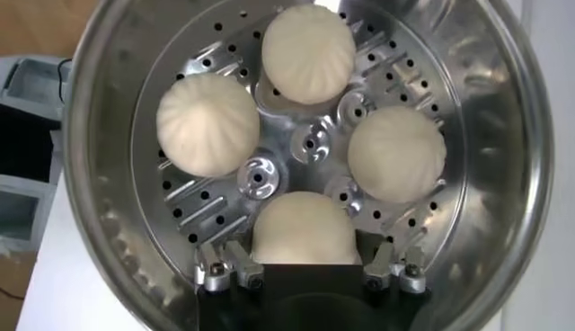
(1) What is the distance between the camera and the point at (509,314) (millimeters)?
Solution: 388 mm
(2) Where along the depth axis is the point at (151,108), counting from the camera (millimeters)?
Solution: 230 mm
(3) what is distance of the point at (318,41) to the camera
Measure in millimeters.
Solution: 214 mm
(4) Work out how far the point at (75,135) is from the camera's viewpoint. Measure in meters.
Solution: 0.162 m
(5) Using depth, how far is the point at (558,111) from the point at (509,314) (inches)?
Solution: 10.8 in
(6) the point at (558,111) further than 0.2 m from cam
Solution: yes
